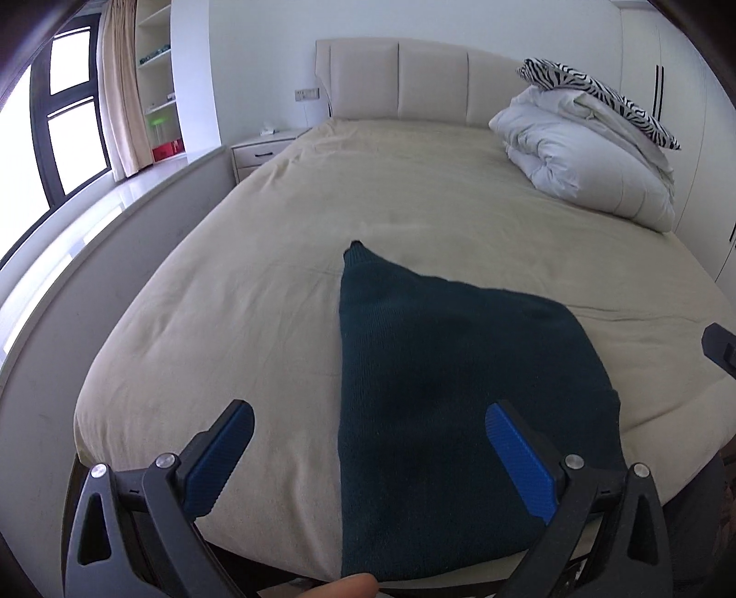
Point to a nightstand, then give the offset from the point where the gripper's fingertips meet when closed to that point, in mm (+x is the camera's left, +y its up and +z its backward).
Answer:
[262, 147], offset (670, 1109, -1337)

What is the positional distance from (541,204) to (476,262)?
1.196 feet

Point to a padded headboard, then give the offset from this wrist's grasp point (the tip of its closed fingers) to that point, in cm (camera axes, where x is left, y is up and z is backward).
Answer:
[414,78], offset (-27.6, 146.6, -109.9)

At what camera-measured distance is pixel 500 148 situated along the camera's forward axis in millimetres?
1011

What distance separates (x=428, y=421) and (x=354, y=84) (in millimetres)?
1907

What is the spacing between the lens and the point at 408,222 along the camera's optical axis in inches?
16.37

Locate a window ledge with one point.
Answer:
(92,216)

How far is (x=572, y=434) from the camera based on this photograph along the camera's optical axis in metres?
0.153

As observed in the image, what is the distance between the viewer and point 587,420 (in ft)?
0.514

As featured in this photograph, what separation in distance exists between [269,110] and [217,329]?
7.615 feet

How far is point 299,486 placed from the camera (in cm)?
16.0

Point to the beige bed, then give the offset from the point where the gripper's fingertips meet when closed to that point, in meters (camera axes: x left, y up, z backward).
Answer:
[414,193], offset (-0.090, 0.276, -0.379)

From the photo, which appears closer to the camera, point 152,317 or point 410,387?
point 410,387

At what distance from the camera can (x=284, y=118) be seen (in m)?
1.743

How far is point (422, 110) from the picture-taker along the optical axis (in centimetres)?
135.8

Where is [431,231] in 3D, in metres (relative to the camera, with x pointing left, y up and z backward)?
(-0.093, 0.127, -0.397)

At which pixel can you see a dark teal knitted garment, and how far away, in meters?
(451, 396), 0.176 meters

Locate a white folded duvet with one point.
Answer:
[594,161]

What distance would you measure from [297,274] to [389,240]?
0.136 meters

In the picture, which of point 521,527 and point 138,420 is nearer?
point 521,527

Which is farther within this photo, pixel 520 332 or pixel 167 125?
pixel 167 125

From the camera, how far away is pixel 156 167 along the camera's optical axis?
1.402m

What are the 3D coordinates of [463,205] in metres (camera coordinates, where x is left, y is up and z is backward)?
(-0.178, 0.209, -0.481)
